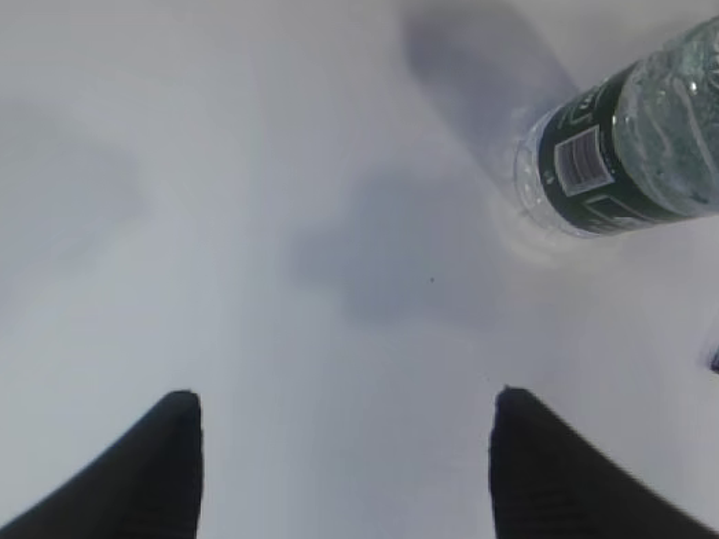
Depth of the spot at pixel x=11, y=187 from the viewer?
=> About 25.0 cm.
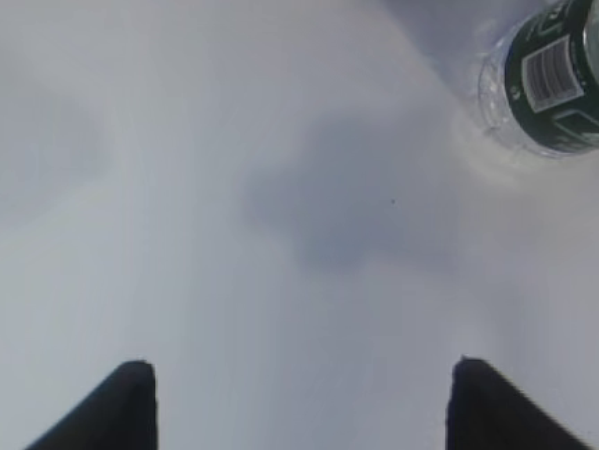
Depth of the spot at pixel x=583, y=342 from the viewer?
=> About 30.0 cm.
